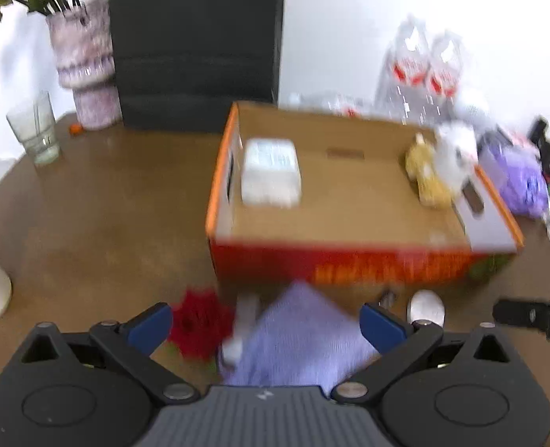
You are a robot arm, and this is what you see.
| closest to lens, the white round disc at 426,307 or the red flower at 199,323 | The red flower. |
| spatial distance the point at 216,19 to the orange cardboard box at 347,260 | 12.9 inches. |
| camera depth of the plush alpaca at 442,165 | 12.0 inches. |
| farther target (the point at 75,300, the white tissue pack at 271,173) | The white tissue pack at 271,173. |
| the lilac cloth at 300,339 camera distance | 7.4 inches. |
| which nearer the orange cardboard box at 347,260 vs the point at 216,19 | The orange cardboard box at 347,260. |
